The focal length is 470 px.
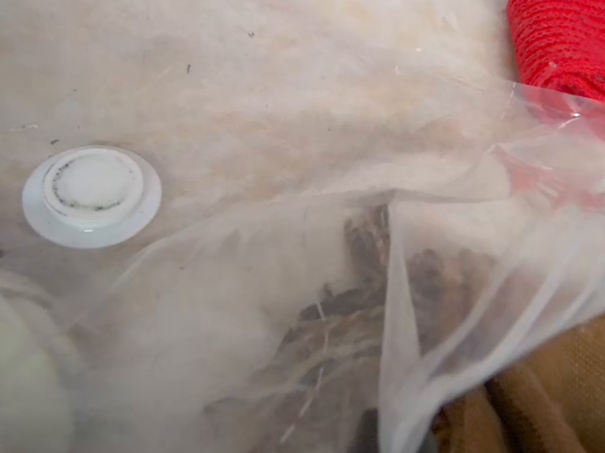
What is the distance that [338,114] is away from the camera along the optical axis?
291 millimetres

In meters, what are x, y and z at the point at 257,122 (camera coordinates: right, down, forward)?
(-0.025, -0.059, 0.281)

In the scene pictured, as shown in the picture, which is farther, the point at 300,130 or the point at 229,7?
the point at 229,7

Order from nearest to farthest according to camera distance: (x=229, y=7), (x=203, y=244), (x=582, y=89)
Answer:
(x=203, y=244) → (x=582, y=89) → (x=229, y=7)

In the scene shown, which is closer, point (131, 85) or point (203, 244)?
point (203, 244)

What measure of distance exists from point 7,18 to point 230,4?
0.414 feet

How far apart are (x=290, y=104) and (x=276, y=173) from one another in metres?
0.048

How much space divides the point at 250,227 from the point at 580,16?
0.267 metres

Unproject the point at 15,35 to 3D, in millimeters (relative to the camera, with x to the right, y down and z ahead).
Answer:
(-160, -104, 289)

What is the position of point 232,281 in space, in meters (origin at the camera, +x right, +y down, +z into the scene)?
(-0.031, 0.024, 0.241)

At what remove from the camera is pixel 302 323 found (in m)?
0.234

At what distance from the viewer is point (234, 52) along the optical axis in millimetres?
302

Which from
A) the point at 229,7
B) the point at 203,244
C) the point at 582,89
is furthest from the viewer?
the point at 229,7

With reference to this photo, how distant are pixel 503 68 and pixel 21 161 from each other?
30.6cm

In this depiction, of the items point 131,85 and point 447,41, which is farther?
point 447,41

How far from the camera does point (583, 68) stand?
0.265 meters

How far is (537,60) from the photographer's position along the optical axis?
0.285m

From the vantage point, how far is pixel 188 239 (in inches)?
9.73

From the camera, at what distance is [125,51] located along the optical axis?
293mm

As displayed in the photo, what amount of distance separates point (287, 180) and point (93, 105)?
112 mm

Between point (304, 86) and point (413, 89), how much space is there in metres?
0.075

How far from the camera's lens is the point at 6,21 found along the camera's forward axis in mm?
292

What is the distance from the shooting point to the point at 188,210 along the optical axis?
0.254 m
